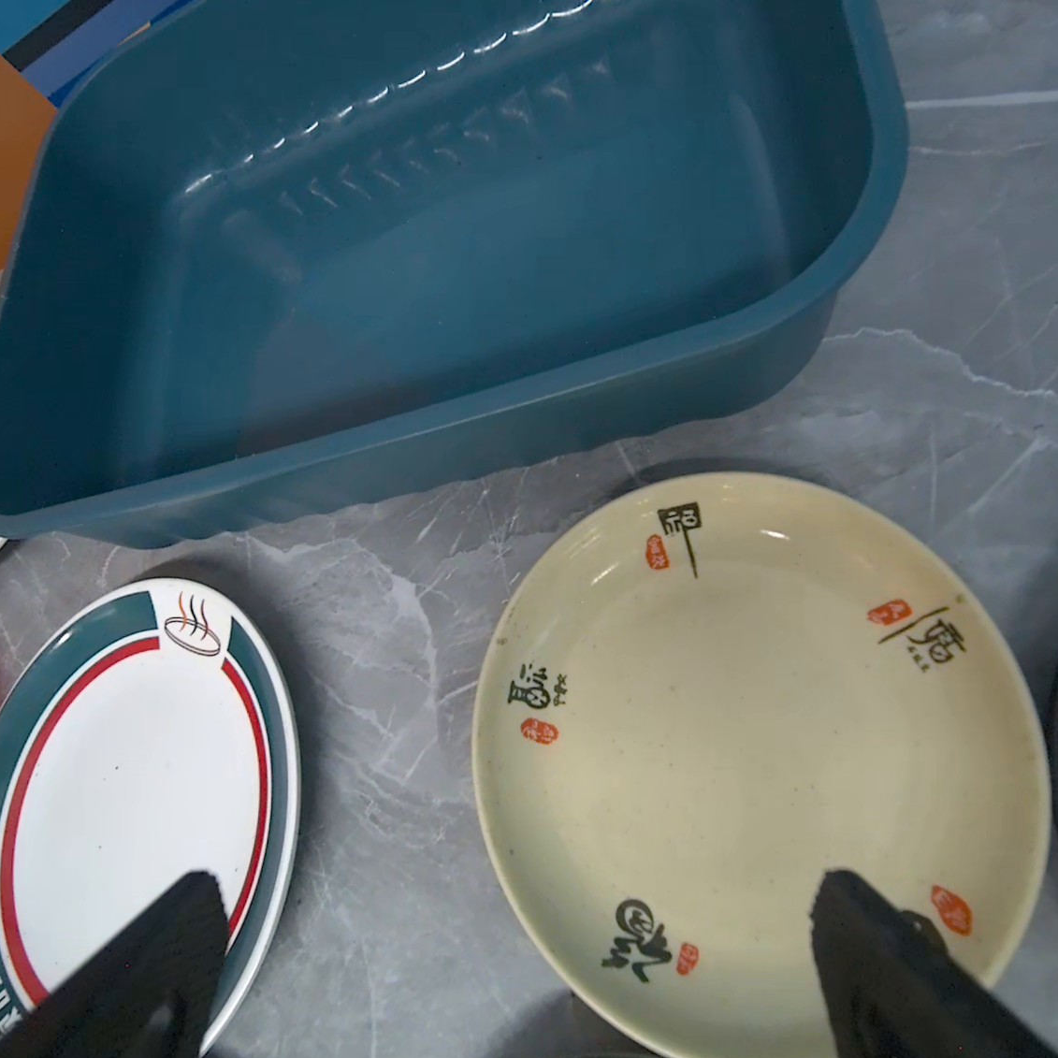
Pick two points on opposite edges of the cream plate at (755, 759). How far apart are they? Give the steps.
Real span: about 15.0 cm
Opposite edges: (517, 917), (993, 626)
Span in pixels = sqrt((993 - 517)^2 + (917 - 626)^2) = 558 px
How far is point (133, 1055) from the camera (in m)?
0.075
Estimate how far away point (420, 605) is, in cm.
24.8
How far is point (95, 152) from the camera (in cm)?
32.8
